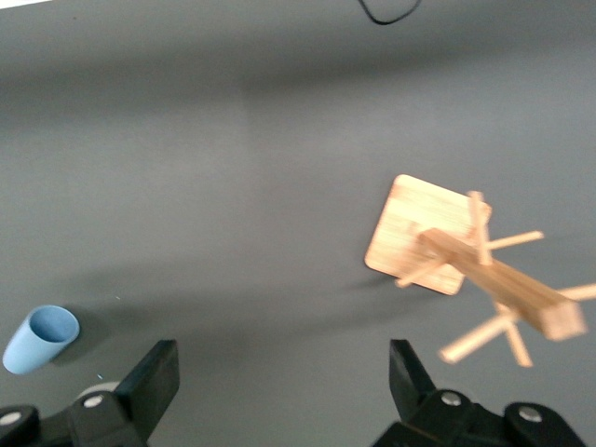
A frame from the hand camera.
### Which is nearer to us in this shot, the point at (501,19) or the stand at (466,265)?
stand at (466,265)

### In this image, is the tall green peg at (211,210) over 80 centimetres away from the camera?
not in view

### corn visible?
no

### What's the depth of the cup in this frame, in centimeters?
56.1

